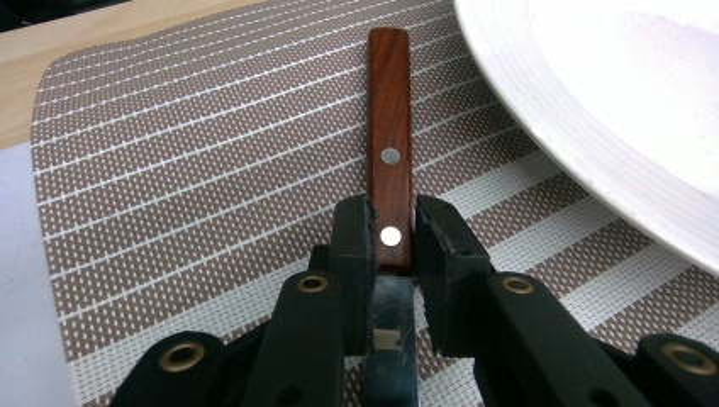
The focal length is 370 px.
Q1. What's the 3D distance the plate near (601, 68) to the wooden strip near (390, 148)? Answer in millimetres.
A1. approximately 104 millimetres

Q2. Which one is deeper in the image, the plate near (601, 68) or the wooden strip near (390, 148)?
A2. the plate

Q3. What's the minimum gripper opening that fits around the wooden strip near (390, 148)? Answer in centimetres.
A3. approximately 1.1 centimetres

